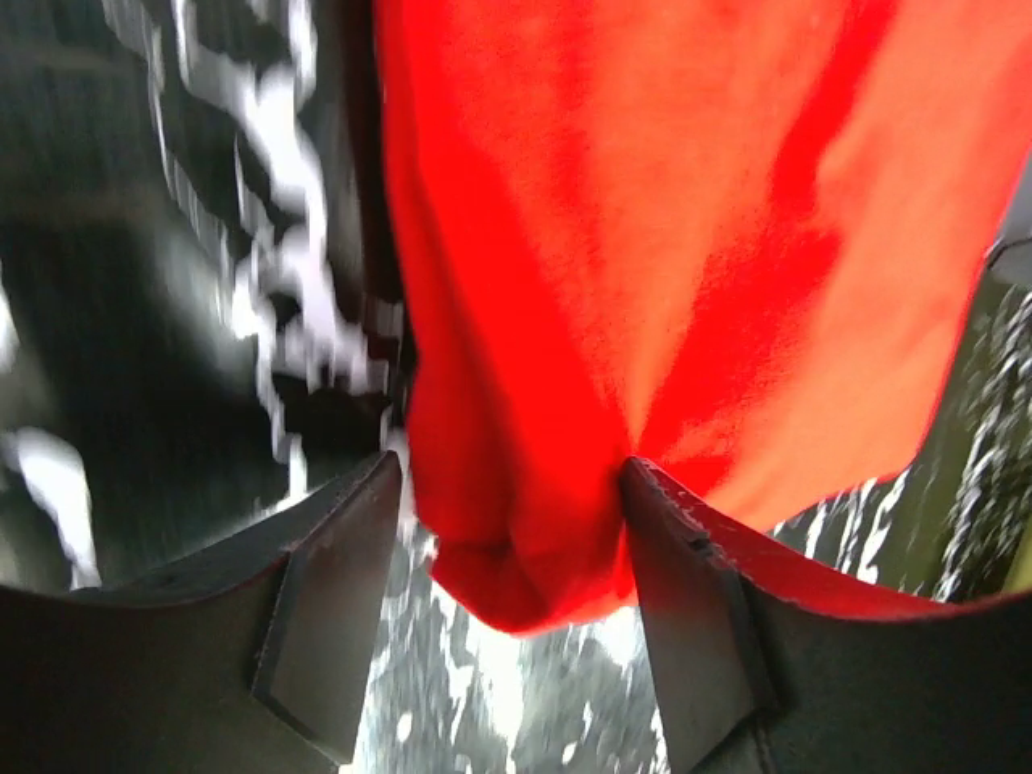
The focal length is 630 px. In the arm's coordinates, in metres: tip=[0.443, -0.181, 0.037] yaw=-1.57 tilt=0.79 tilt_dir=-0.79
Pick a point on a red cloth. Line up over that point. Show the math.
Red cloth: at (697, 224)
Spot straight below the gripper: (510, 474)
Gap right in the image ≈ 0.056 m
Gap up in the image ≈ 0.055 m
Image right, in the arm's axes = (cos(yaw), sin(yaw)) = (cos(-1.57), sin(-1.57)) = (0.001, -1.000)
Image up, in the arm's axes = (-sin(yaw), cos(yaw)) = (1.000, 0.001)
Move = gap right · image right + gap up · image up = 0.056 · (0.001, -1.000) + 0.055 · (1.000, 0.001) = (0.055, -0.056) m
Target = tip + move = (0.443, -0.181) + (0.055, -0.056) = (0.498, -0.237) m
Distance to move = √(0.055² + (-0.056)²) = 0.078 m
Lined up before moving (within 0.02 m)? 0.078 ≥ 0.02, so no
